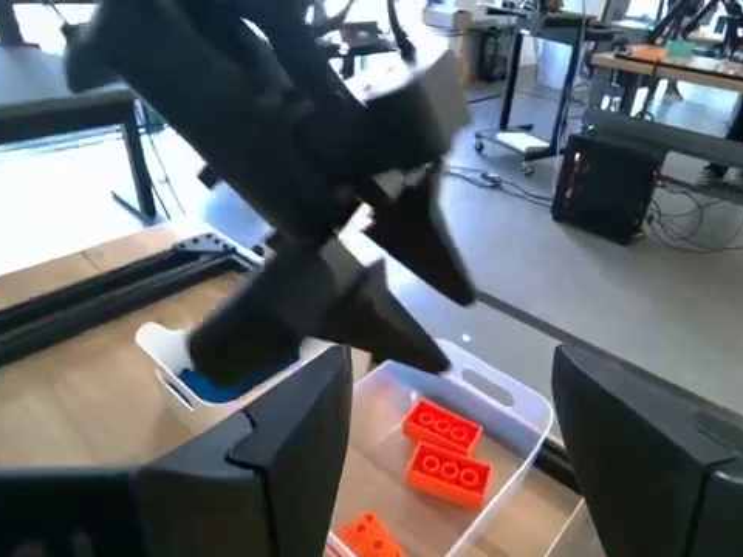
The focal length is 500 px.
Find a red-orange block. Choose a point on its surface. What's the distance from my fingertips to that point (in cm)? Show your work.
Where the fingertips would meet: pixel (460, 364), depth ≈ 10.9 cm
Red-orange block: pixel (440, 427), depth ≈ 46.0 cm
Forward = object depth - fingertip depth = 46.0 - 10.9 = 35.1 cm
Right of the fingertips ≈ 1.6 cm
Down from the fingertips ≈ 11.8 cm
Distance = √(forward² + right² + down²) = √(35.1² + 1.6² + 11.8²) = 37.1 cm
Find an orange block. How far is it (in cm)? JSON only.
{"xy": [364, 534], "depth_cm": 36.0}
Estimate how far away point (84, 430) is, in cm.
44.6
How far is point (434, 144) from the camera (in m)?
0.210
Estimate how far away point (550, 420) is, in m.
0.404
